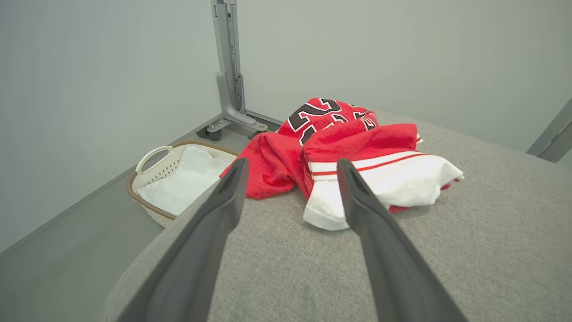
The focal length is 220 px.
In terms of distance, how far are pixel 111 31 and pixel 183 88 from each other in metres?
0.254

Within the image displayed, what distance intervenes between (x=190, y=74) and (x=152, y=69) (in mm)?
133

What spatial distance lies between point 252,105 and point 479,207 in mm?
859

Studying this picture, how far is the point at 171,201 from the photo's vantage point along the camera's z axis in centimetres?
58.8

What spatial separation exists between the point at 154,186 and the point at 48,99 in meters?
0.302

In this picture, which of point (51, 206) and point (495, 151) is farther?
point (51, 206)

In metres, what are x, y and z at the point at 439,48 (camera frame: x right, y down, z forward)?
(0.388, -0.267, 0.537)

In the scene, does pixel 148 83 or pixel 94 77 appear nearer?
pixel 94 77

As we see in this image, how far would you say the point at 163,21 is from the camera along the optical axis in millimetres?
596

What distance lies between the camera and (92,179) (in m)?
0.576

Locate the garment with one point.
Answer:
[357,157]

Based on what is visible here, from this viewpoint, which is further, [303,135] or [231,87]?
[231,87]

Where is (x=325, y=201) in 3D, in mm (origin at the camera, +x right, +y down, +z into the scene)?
(35, 43, 195)

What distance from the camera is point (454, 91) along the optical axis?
0.565m

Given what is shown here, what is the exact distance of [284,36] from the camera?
2.377 feet

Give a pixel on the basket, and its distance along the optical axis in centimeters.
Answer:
(154, 158), 64.4 centimeters

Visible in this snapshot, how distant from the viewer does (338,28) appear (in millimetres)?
631

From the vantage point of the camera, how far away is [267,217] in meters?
0.226

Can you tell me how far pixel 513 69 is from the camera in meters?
0.481
